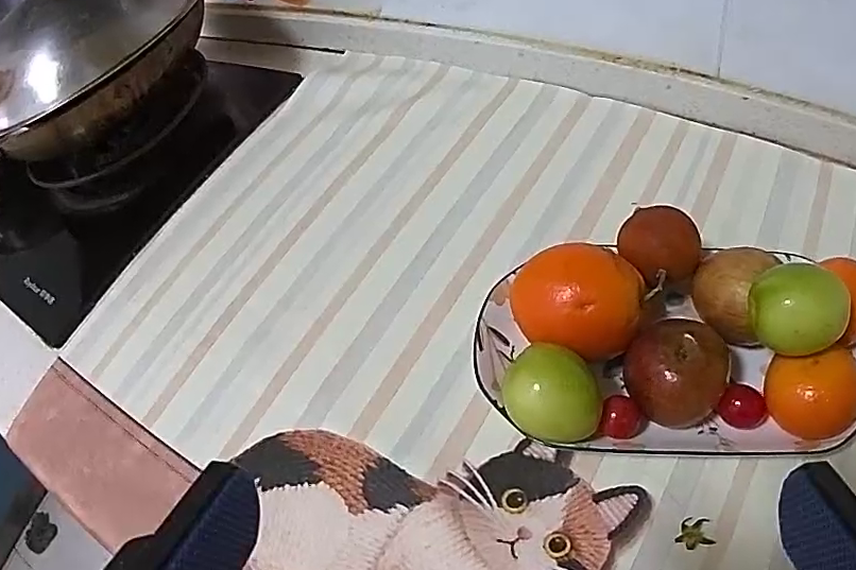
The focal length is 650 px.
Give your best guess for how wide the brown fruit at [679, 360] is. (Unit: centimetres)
around 6.2 centimetres
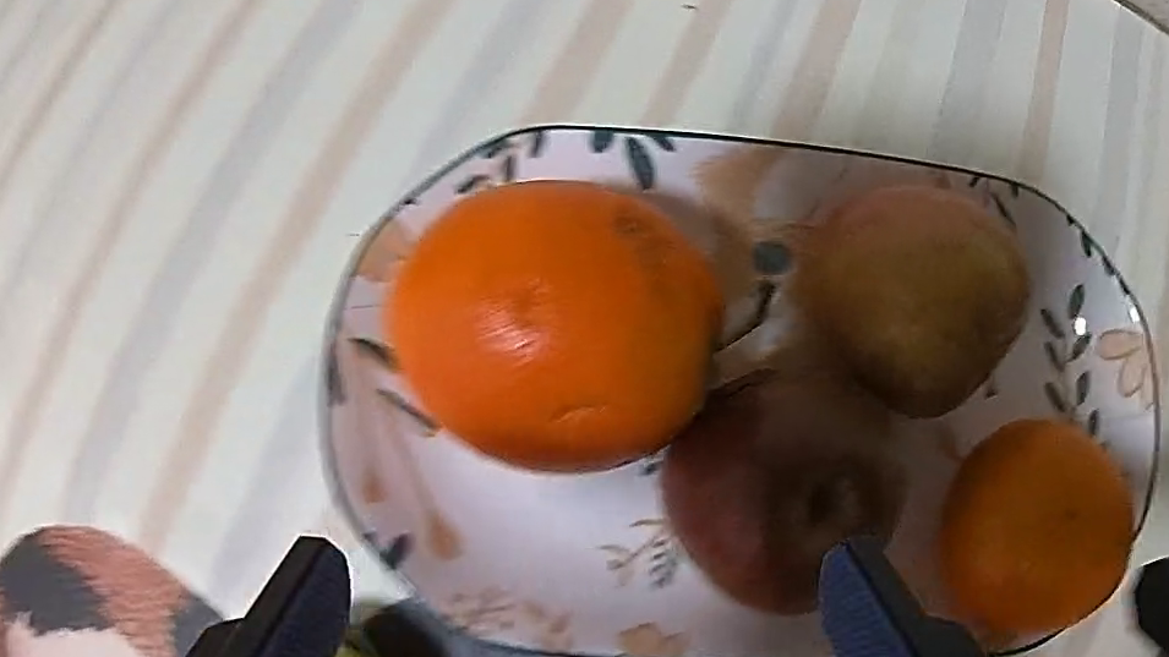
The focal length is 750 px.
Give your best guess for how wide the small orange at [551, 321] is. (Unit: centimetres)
around 7.7 centimetres
